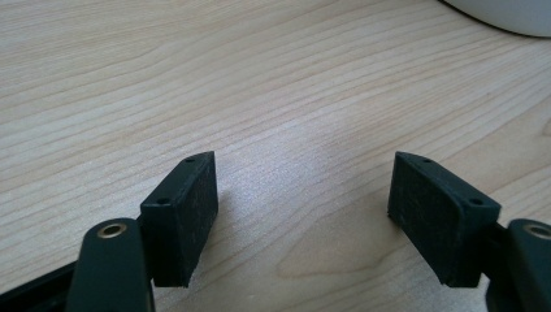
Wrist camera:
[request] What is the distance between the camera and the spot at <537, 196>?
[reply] around 108 mm
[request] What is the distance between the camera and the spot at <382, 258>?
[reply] around 97 mm
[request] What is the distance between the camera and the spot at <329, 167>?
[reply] around 115 mm
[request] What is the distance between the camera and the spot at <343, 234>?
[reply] around 101 mm
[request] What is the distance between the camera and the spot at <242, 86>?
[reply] around 137 mm
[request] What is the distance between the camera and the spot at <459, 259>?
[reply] around 65 mm
